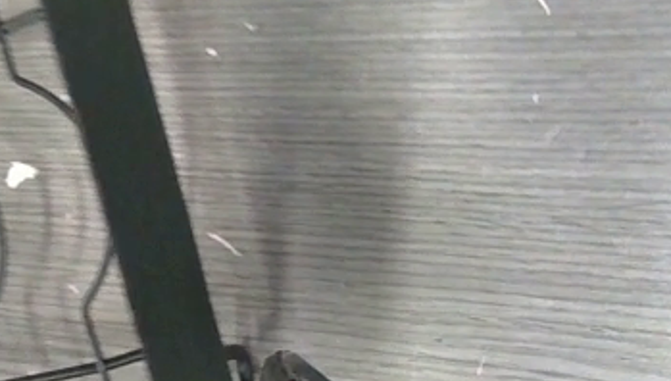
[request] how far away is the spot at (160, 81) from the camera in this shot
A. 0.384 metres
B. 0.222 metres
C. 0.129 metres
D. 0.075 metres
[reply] B
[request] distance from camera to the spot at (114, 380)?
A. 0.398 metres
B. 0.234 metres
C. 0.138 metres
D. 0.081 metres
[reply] B
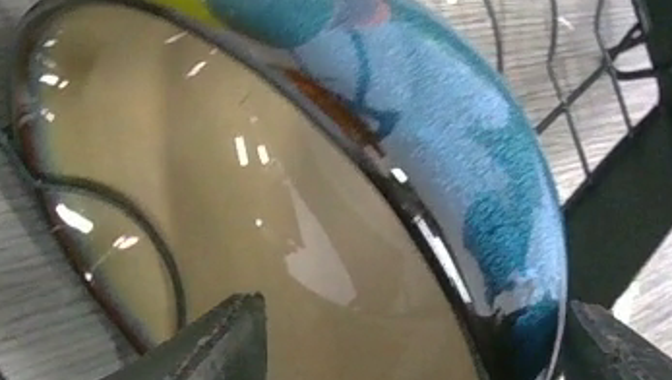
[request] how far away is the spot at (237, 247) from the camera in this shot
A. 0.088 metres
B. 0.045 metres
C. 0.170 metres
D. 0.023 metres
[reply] C
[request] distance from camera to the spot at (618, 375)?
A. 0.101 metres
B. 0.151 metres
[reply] A
